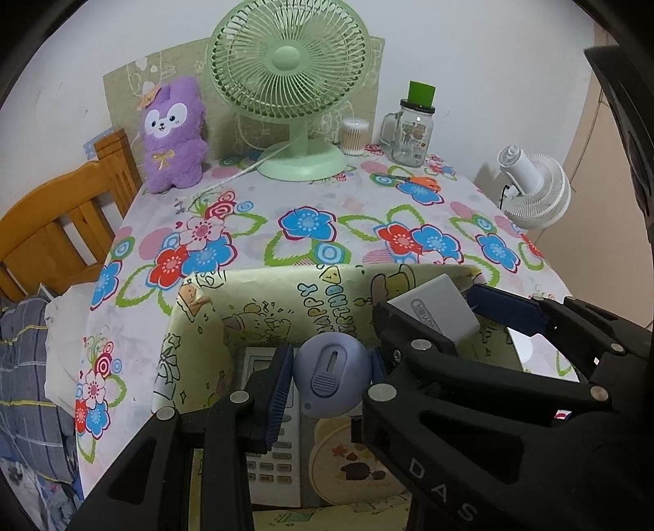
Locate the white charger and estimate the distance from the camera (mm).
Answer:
(435, 303), 124 mm

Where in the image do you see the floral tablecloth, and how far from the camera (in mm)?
[350, 208], 353 mm

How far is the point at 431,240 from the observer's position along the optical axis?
0.319 meters

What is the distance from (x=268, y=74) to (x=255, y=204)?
0.633ft

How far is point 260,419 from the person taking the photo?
0.222 ft

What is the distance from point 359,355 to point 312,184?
0.346 meters

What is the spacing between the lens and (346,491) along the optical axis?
0.122m

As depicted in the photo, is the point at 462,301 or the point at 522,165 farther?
the point at 522,165

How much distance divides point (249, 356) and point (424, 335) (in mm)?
137

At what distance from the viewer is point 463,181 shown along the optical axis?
45.9cm

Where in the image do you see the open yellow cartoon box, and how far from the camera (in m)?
(262, 298), 0.148 m

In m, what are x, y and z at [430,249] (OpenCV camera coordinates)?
(0.132, -0.047, 0.308)

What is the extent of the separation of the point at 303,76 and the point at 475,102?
0.585 m

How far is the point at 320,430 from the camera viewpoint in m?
0.134

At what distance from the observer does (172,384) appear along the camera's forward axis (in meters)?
0.099

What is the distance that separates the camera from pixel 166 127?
0.989ft

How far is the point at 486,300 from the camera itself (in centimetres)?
12.9

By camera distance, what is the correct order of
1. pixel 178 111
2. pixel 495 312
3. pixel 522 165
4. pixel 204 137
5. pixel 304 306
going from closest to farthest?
1. pixel 495 312
2. pixel 304 306
3. pixel 178 111
4. pixel 204 137
5. pixel 522 165

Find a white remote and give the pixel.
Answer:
[275,452]

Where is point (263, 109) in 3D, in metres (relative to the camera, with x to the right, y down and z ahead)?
(-0.090, -0.241, 0.274)

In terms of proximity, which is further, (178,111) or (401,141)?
(401,141)

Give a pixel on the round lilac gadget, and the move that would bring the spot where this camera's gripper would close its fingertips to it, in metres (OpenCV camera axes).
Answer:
(330, 373), offset (0.001, 0.005, -0.021)
